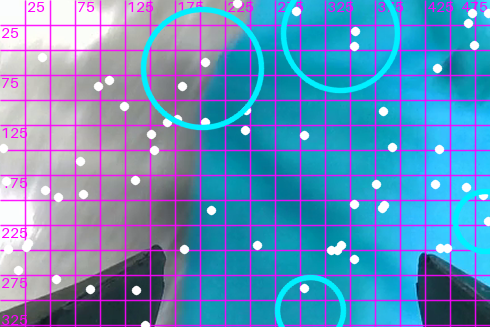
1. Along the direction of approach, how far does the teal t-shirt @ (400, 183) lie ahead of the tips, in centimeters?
8.5
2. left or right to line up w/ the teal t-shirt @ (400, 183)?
right
